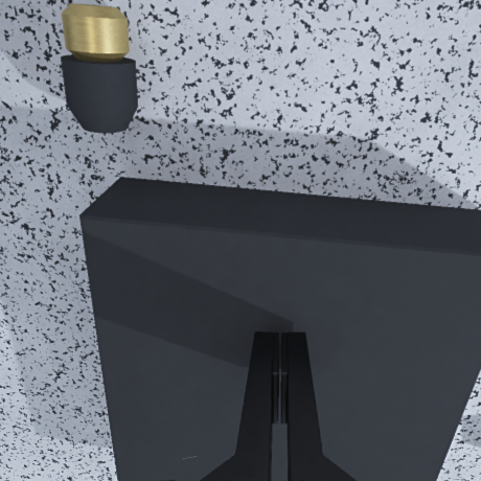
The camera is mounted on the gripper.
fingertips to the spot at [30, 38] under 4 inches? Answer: No
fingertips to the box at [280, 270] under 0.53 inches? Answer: No
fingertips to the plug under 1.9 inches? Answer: No
